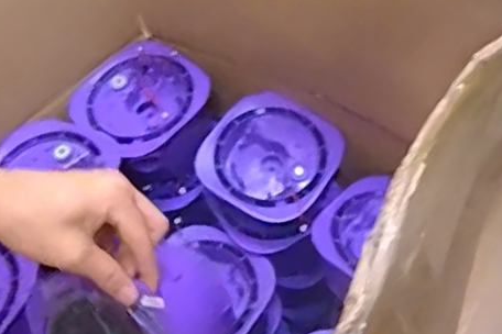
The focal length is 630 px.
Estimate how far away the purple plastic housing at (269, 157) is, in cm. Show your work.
Edges: (216, 124), (321, 193)
Actual size ≈ 14.0 cm
Apparent size = √((321 - 216)² + (193 - 124)²) = 126 px
Distance from the camera = focal length · actual size / apparent size = 630 · 14.0 / 126 = 70.0 cm
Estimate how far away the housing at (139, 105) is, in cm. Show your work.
Edges: (101, 133), (181, 53)
Actual size ≈ 12.6 cm
Apparent size = √((181 - 101)² + (133 - 53)²) = 113 px
Distance from the camera = focal length · actual size / apparent size = 630 · 12.6 / 113 = 70.2 cm
